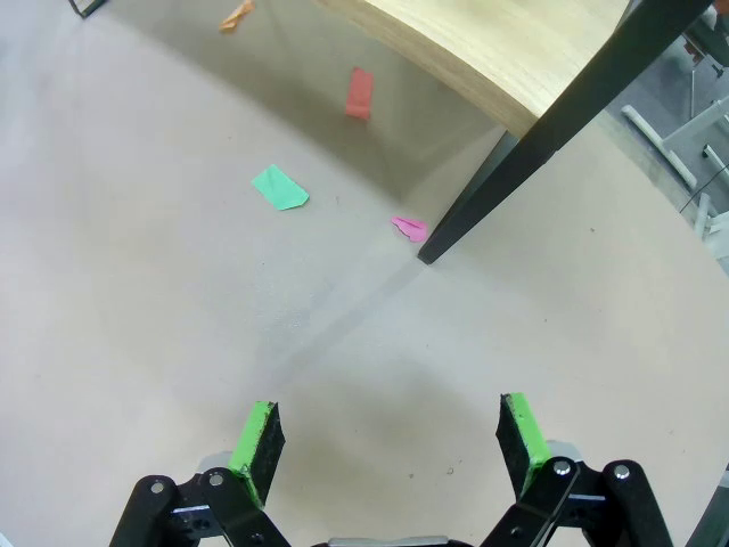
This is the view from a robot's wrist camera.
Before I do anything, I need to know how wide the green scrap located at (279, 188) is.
Approximately 2.2 cm.
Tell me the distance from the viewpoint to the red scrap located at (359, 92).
Approximately 28.7 cm.
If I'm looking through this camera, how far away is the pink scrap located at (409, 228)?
Approximately 27.1 cm.
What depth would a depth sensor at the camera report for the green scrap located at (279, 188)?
Approximately 26.7 cm.
